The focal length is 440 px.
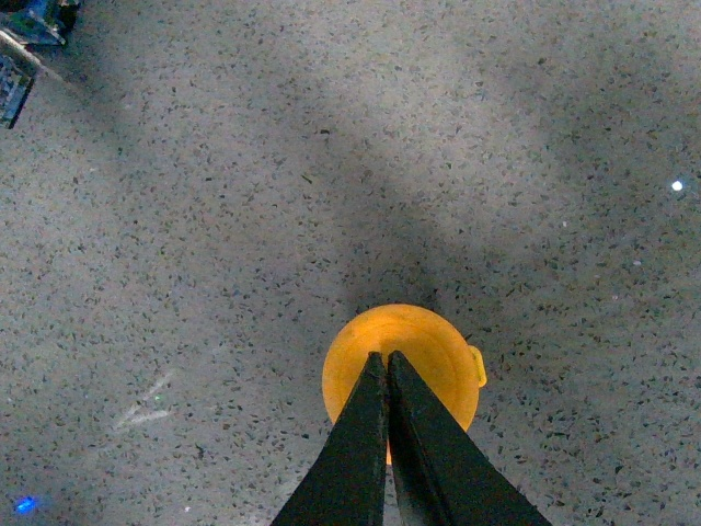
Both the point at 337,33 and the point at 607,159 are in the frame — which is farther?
the point at 337,33

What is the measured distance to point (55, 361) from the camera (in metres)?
0.20

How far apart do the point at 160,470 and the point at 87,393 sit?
50 mm

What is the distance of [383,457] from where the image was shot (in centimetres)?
6.8

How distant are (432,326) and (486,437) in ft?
0.27

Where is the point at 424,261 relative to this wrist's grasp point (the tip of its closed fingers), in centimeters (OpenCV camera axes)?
(2.2, -2.5, 7.8)

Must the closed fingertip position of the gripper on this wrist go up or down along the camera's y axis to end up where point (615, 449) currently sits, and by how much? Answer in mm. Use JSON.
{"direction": "down", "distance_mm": 41}

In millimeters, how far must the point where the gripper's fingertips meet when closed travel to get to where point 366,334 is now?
8

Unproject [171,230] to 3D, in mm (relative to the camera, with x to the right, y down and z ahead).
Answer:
(-84, -18, 203)

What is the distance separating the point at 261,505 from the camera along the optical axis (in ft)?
0.55

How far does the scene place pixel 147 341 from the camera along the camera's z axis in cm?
19.3

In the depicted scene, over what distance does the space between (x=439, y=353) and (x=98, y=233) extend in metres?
0.19

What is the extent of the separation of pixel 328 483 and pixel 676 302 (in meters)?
0.15

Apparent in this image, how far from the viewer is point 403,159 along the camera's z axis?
0.19m

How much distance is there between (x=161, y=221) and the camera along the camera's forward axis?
20.5cm

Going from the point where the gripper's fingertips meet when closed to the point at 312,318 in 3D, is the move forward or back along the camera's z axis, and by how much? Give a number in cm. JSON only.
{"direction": "forward", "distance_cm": 8.1}

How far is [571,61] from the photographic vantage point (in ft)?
0.61

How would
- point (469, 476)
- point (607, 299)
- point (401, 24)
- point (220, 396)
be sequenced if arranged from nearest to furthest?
1. point (469, 476)
2. point (607, 299)
3. point (220, 396)
4. point (401, 24)

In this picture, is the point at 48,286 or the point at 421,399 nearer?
the point at 421,399

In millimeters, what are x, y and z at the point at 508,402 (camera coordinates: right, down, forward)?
(58, 49, 160)

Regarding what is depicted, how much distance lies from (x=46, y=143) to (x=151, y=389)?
14.9 cm

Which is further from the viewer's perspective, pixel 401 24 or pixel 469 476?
pixel 401 24

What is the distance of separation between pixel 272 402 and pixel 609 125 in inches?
7.02

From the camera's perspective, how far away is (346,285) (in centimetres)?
18.2

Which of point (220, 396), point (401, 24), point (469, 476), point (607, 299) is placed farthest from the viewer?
point (401, 24)

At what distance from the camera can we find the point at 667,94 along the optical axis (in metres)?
0.18

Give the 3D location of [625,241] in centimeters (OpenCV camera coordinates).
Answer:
(10.5, -1.0, 16.5)
